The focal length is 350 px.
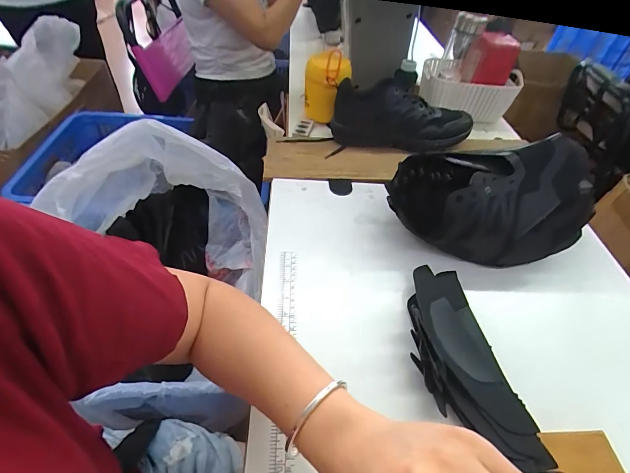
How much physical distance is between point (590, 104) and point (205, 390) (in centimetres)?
150.3

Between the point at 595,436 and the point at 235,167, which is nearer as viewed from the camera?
the point at 595,436

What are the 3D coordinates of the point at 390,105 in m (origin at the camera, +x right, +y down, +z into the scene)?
(0.142, -0.246, 0.656)

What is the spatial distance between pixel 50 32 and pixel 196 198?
0.747 m

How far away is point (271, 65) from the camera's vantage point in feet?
3.344

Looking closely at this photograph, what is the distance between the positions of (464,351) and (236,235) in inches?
19.13

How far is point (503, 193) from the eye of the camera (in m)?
0.450

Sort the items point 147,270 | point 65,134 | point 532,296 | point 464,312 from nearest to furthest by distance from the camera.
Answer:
point 147,270
point 464,312
point 532,296
point 65,134

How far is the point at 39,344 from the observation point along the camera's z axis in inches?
7.68

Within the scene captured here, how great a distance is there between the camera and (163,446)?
46.6cm

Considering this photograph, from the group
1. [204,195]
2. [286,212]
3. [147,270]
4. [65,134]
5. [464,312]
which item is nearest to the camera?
[147,270]

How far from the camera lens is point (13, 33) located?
42.90 inches

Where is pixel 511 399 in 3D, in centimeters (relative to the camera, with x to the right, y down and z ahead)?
(19.4, 16.1, 34.4)

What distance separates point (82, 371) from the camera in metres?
0.235

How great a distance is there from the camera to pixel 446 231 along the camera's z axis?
0.451 meters

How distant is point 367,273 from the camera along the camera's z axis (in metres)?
0.476

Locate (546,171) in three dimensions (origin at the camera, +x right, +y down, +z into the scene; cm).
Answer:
(29.8, -8.4, 44.9)

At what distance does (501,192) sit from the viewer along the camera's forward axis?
44.9 centimetres

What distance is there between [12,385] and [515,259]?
0.534 m

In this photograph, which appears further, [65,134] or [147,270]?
[65,134]

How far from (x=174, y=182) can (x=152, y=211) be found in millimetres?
74

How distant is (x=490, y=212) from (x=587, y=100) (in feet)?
3.787
